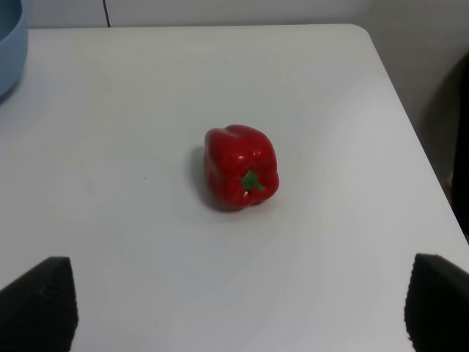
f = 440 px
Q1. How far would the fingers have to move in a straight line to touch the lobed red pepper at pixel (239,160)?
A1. 0.30 m

